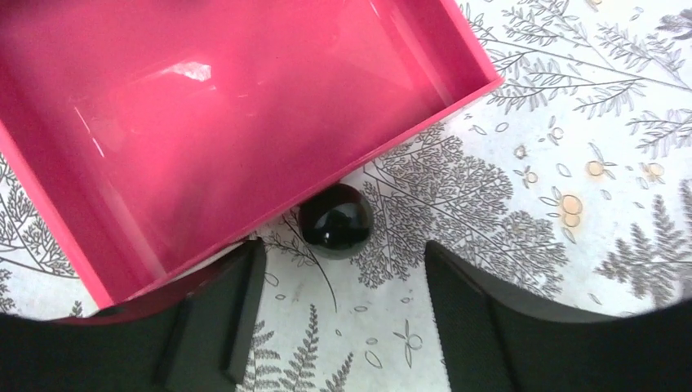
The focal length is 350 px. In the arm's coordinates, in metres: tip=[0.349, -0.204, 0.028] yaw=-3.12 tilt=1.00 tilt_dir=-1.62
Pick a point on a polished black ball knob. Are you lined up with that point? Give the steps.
Polished black ball knob: pixel (335, 221)
Spot straight below the gripper: (342, 243)
Error right in the picture ≈ -0.004 m
Error up in the picture ≈ 0.008 m
Picture right, in the arm's axes = (cos(yaw), sin(yaw)) = (cos(-3.12), sin(-3.12)) = (-1.000, -0.022)
Picture up, in the arm's axes = (-sin(yaw), cos(yaw)) = (0.022, -1.000)
Move = error right × picture right + error up × picture up = -0.004 × (-1.000, -0.022) + 0.008 × (0.022, -1.000) = (0.004, -0.008) m
Target = tip + move = (0.349, -0.204) + (0.004, -0.008) = (0.353, -0.212) m
Length of the move = √(0.004² + (-0.008)²) = 0.009 m
Lined up (within 0.02 m)? 0.009 < 0.02, so yes
